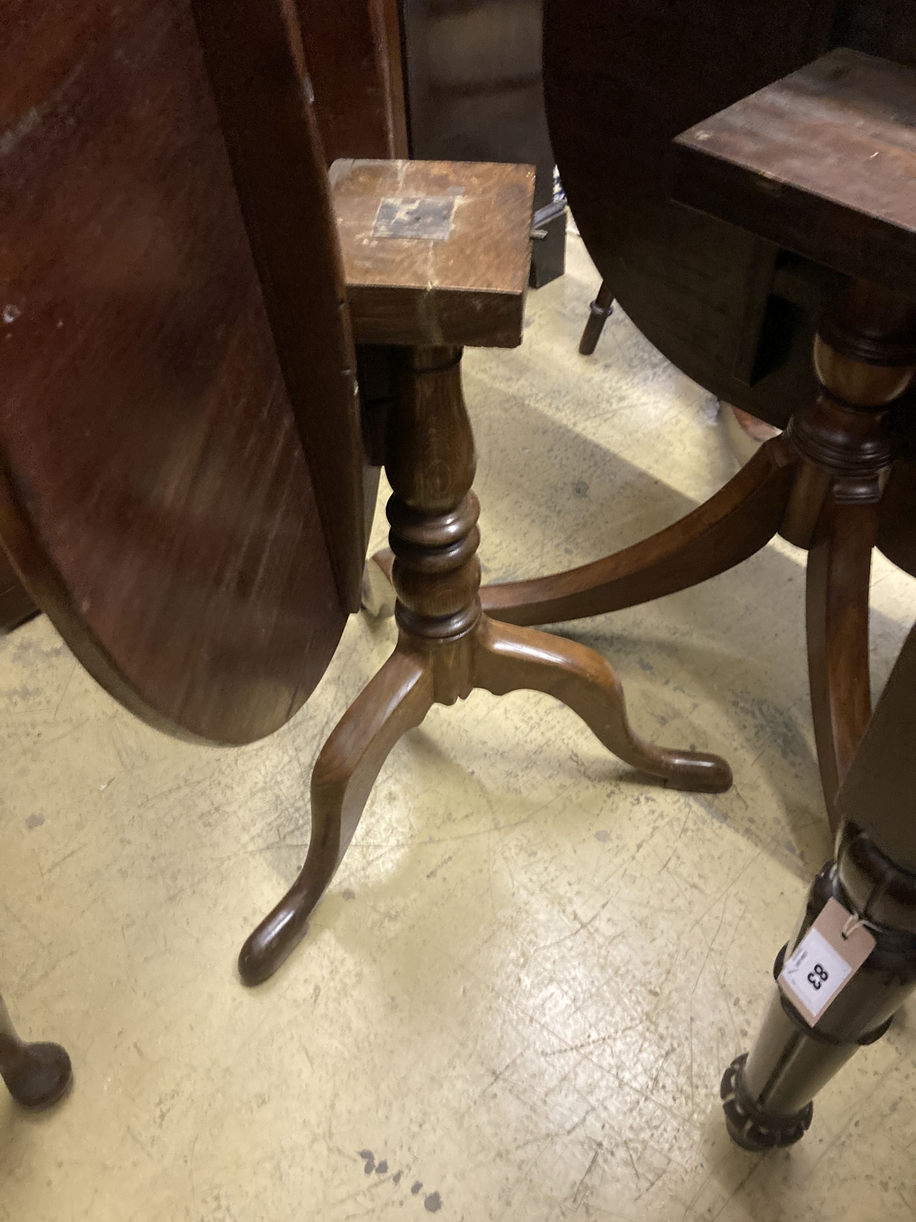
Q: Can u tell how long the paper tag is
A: 9.5 cm
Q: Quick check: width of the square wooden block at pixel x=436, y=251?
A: 19.7 cm
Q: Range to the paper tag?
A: 104.6 cm
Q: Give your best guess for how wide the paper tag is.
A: 5.4 cm
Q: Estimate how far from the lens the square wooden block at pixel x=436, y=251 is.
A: 105.2 cm
